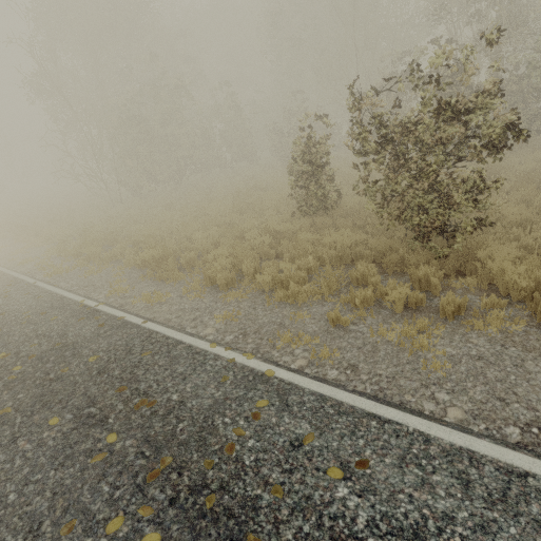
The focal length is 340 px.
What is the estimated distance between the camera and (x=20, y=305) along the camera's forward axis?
8426mm

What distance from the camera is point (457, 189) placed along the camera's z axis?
6.21 m

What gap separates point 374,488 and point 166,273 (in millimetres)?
6933

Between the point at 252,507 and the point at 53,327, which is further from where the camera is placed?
the point at 53,327

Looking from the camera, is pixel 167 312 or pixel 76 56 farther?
pixel 76 56

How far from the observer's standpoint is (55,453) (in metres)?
3.82

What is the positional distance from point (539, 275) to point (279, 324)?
13.5 feet

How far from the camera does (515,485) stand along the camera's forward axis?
8.86 ft

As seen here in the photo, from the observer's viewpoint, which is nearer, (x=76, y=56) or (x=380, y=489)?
(x=380, y=489)

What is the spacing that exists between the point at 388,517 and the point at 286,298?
13.7 ft

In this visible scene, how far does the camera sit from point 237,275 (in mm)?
8158

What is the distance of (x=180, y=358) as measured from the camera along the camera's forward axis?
519 cm

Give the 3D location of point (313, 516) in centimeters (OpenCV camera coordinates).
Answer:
(35, 201, 274)

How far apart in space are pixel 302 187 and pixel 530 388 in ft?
27.1

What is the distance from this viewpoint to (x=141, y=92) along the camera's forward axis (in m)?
20.9

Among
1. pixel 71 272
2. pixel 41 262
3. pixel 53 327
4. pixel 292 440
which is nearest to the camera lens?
pixel 292 440

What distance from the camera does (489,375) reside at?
3979 mm

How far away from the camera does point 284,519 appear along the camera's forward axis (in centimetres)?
275

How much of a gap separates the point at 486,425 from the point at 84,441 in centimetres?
439

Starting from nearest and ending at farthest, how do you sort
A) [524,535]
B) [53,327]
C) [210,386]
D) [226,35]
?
[524,535]
[210,386]
[53,327]
[226,35]

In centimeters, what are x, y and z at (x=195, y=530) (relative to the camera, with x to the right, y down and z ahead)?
(-62, 216, 279)

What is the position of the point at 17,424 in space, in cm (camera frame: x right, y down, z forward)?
(-325, 198, 438)

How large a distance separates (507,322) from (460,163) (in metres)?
11.5
